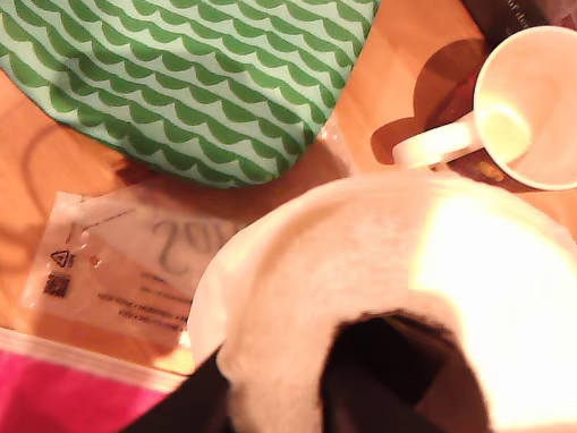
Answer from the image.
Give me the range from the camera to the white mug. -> 12.0 inches
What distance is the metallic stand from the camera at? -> not in view
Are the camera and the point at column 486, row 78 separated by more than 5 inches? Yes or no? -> yes
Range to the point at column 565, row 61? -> 10.6 inches
